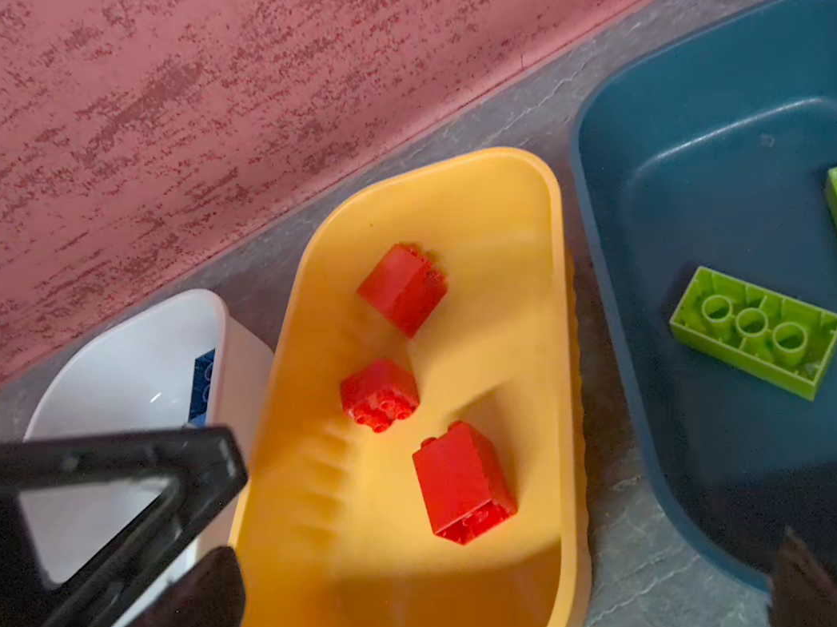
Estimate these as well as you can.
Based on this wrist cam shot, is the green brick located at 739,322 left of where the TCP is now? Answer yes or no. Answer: No
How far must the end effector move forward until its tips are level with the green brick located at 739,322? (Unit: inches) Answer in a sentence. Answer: Measured along the approach axis, the fingertips are short of the green brick located at 739,322 by 5.8 inches.
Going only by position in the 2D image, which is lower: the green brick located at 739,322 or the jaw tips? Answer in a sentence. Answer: The jaw tips are lower in the 2D image.
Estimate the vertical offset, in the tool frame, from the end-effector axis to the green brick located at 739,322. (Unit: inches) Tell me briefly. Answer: Move the gripper 1.6 inches down.
